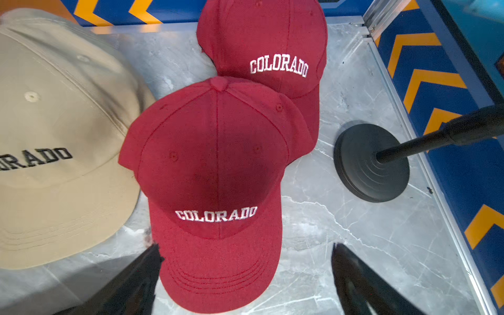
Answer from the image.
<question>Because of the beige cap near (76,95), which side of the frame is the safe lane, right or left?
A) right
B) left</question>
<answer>A)</answer>
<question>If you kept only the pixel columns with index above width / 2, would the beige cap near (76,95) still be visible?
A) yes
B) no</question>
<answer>B)</answer>
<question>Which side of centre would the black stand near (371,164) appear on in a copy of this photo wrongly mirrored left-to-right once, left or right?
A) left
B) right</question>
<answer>A)</answer>
